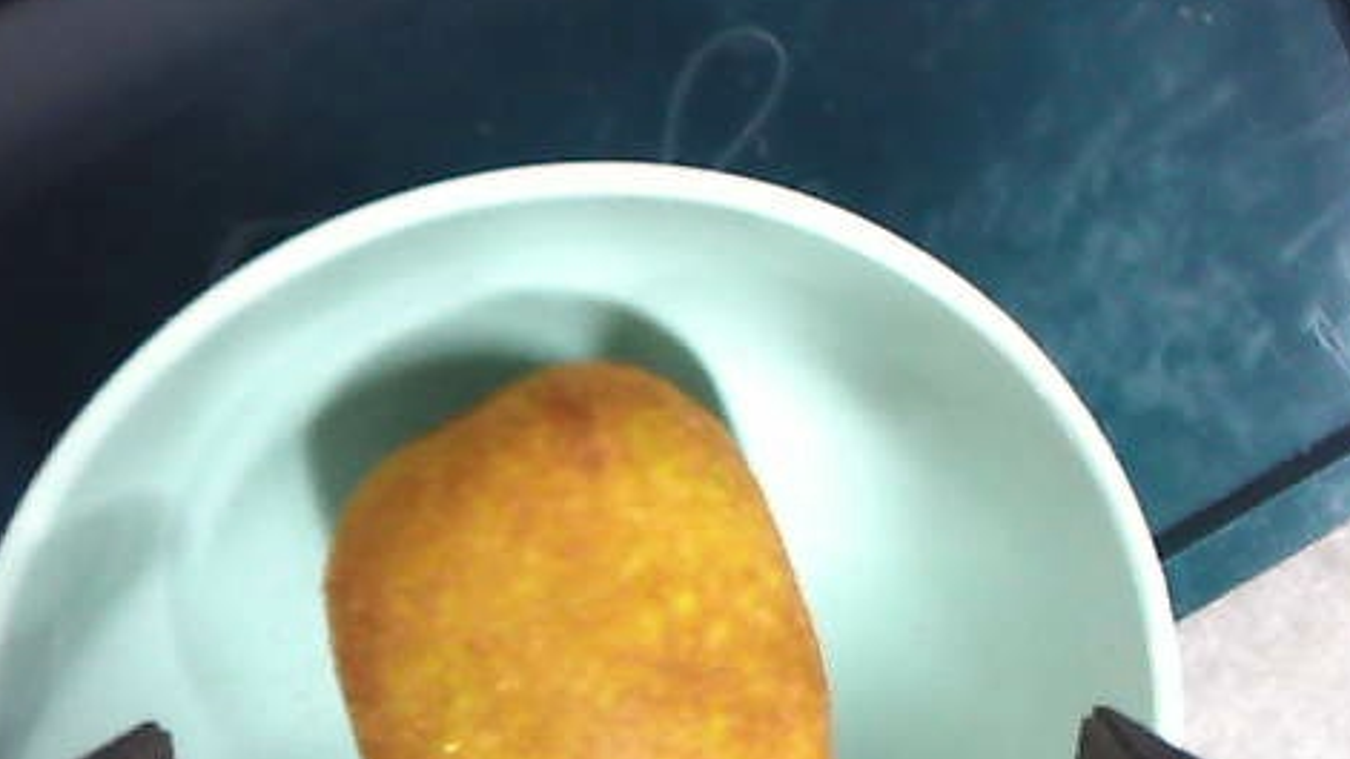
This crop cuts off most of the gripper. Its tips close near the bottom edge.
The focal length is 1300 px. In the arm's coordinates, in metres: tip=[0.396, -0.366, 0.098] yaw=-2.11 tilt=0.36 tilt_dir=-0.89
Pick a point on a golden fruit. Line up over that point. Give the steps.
Golden fruit: at (574, 668)
Spot straight below the gripper: (619, 707)
Error right in the image ~ -0.005 m
Error up in the image ~ 0.005 m
Image right, in the arm's axes = (cos(yaw), sin(yaw)) = (cos(-2.11), sin(-2.11)) = (-0.513, -0.858)
Image up, in the arm's axes = (-sin(yaw), cos(yaw)) = (0.858, -0.513)
Move = error right * image right + error up * image up = -0.005 * (-0.513, -0.858) + 0.005 * (0.858, -0.513) = (0.007, 0.002) m
Target = tip + move = (0.396, -0.366) + (0.007, 0.002) = (0.403, -0.364) m
Length of the move = sqrt(0.007**2 + 0.002**2) = 0.007 m
Already lined up (within 0.02 m)? 0.007 < 0.02, so yes
